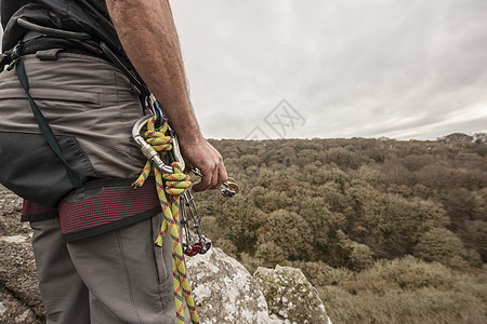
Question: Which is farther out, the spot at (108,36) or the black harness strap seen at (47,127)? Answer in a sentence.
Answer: The spot at (108,36) is more distant.

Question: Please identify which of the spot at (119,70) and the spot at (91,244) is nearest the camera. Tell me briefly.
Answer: The spot at (91,244).

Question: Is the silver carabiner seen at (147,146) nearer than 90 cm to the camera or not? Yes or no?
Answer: yes

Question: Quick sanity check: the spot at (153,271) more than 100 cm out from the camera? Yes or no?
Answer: no

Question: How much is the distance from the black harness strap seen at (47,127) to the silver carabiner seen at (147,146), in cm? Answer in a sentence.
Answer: That's roughly 18.4 cm.

